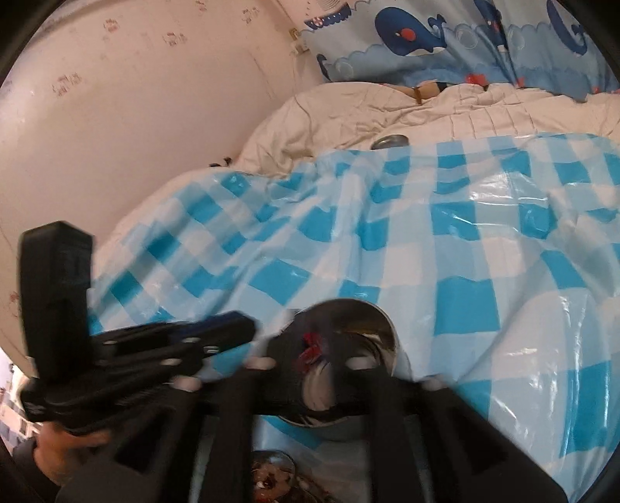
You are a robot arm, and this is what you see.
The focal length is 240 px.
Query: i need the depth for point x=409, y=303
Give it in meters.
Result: ~0.192 meters
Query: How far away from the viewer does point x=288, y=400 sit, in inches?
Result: ~2.9 inches
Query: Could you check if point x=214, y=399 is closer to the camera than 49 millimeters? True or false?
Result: false
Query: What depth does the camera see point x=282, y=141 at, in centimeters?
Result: ~65.0 centimeters
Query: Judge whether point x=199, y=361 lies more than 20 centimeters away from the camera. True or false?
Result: false
